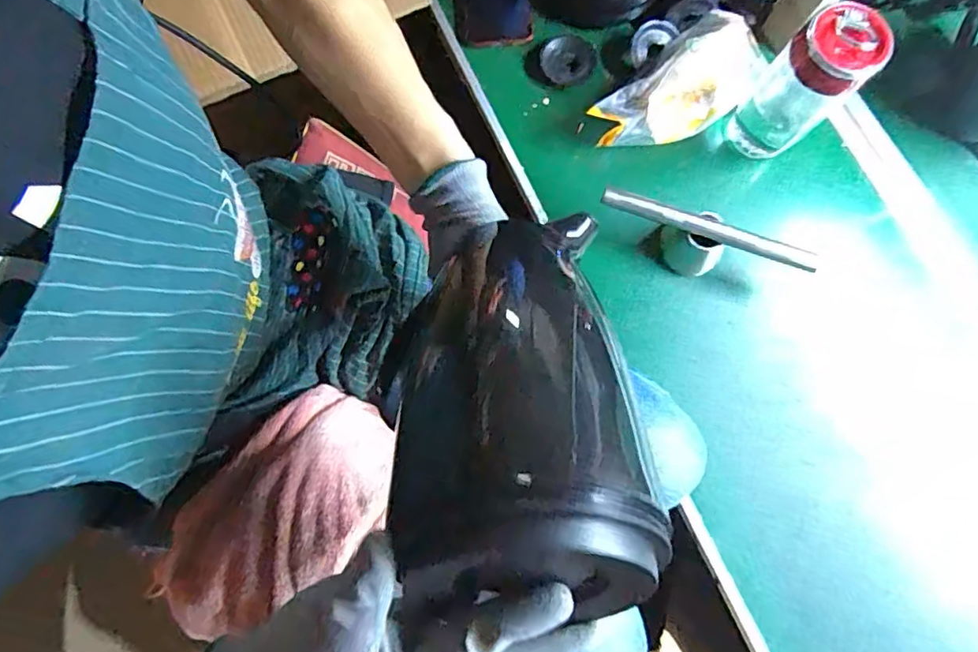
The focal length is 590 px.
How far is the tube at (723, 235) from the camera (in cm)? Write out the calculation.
Endpoints: (603, 194), (816, 267)
True size ≈ 21.0 cm
Size in pixels = √((816 − 603)² + (267 − 194)²) = 225 px
Depth = focal length × true size ÷ size in pixels = 590 × 21.0 ÷ 225 = 55.1 cm
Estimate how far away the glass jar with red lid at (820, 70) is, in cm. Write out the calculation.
Endpoints: (737, 152), (878, 11)
True size ≈ 18.3 cm
Size in pixels = √((878 − 737)² + (152 − 11)²) = 199 px
Depth = focal length × true size ÷ size in pixels = 590 × 18.3 ÷ 199 = 54.3 cm
